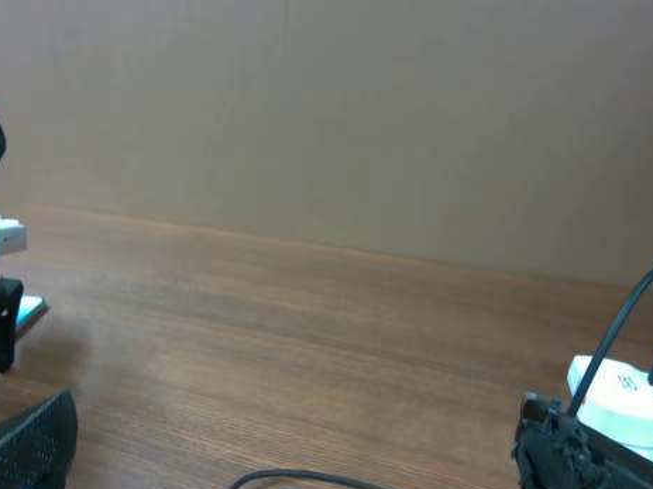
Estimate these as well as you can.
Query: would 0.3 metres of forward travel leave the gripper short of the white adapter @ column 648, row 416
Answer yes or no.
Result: No.
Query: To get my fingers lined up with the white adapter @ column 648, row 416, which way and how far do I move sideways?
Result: Right 0.221 metres.
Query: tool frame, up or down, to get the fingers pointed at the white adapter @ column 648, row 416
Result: Down.
